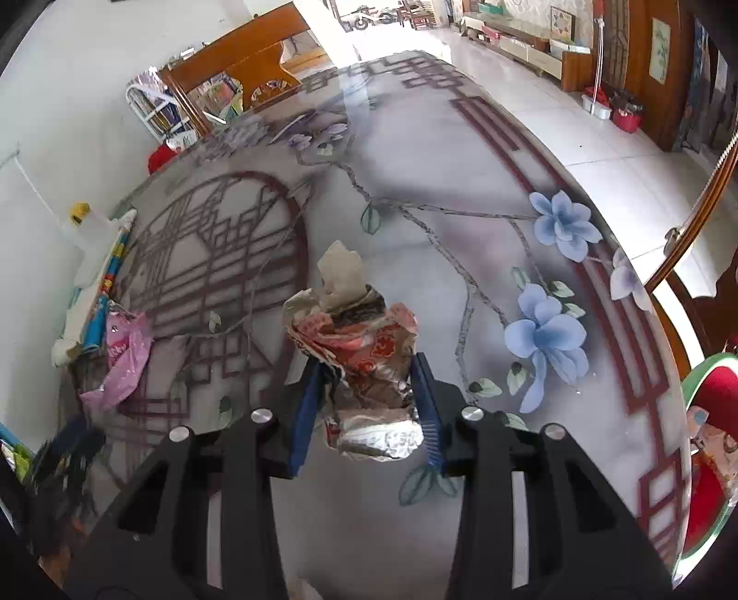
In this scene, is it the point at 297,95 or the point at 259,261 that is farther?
the point at 297,95

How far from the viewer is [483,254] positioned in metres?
0.176

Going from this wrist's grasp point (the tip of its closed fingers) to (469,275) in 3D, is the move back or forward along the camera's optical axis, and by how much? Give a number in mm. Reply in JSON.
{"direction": "forward", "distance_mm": 43}

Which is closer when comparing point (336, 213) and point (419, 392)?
point (419, 392)

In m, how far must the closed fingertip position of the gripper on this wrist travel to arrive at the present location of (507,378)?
0.077

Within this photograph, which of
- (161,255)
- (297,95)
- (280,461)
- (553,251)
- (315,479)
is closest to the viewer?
(280,461)

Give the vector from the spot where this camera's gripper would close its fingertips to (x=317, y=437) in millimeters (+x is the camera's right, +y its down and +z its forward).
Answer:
(-31, 52, 22)

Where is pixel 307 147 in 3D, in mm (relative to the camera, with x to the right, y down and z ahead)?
(-71, -168, 302)

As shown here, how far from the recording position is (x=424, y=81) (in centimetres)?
32.0

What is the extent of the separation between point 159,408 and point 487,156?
377mm

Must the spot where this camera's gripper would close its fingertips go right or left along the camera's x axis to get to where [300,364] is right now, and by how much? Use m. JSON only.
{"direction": "left", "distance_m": 0.044}

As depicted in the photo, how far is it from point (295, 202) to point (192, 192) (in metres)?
0.235

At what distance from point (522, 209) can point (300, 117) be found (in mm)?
340

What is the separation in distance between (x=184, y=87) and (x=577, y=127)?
6.417 ft

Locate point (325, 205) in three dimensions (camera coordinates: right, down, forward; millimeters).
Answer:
(-36, -74, 241)

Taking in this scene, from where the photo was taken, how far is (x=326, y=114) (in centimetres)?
33.7

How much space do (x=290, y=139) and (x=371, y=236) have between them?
0.732 feet

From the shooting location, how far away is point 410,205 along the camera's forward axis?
21.3 cm

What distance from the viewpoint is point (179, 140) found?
29.76 inches

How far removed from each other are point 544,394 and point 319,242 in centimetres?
19.1

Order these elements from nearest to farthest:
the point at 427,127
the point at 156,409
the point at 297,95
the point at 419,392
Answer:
1. the point at 419,392
2. the point at 156,409
3. the point at 427,127
4. the point at 297,95

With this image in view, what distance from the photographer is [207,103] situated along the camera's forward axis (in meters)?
0.819

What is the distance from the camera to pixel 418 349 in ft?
0.527

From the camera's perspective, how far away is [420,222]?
0.203m

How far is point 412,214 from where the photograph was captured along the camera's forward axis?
0.682ft

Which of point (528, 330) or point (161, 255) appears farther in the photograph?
point (161, 255)

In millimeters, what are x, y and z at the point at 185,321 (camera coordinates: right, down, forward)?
(-174, 30, 231)
